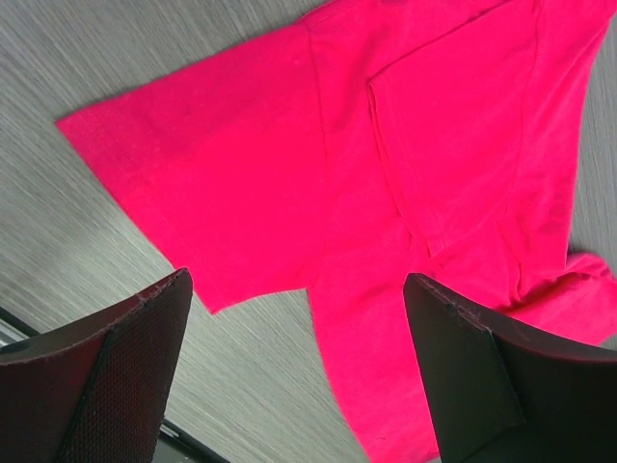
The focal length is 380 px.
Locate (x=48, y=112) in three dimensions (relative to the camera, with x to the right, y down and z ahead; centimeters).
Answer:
(-16.7, -7.7, 23.9)

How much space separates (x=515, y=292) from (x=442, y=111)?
0.26 metres

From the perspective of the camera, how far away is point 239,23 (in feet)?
0.84

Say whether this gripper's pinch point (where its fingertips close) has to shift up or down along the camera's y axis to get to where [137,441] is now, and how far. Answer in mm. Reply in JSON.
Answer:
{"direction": "down", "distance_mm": 37}

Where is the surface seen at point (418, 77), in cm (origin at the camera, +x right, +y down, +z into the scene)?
(9.0, -12.9, 31.1)

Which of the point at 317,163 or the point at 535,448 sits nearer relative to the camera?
the point at 535,448

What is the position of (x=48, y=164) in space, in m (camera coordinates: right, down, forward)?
(-0.174, -0.046, 0.250)

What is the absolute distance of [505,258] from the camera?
0.43 meters

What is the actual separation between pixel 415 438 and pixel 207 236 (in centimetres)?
43.0

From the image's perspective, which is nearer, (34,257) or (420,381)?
(34,257)

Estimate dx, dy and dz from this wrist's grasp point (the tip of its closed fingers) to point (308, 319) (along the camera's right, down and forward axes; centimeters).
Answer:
(0.3, 6.8, 23.1)

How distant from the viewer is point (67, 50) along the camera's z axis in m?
0.23

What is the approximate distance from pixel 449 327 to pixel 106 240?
262mm

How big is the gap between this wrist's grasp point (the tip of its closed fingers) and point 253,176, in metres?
0.17

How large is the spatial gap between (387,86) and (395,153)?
0.06 meters

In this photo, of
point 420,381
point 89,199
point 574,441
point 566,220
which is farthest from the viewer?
point 420,381

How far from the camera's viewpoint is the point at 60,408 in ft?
0.22

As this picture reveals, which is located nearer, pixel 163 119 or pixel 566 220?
pixel 163 119

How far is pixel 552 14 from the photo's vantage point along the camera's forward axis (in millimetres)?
328

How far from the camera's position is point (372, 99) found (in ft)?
1.00

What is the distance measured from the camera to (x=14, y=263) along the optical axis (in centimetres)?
26.7

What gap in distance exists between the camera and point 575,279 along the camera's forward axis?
48.5cm

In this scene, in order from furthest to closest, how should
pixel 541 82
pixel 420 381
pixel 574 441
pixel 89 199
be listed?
pixel 420 381 > pixel 541 82 > pixel 89 199 > pixel 574 441

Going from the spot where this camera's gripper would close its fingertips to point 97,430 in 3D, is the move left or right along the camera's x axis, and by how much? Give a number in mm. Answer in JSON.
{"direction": "left", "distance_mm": 42}

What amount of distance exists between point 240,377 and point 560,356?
35.8 cm

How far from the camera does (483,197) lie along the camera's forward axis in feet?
1.26

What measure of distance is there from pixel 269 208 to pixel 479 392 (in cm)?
24.6
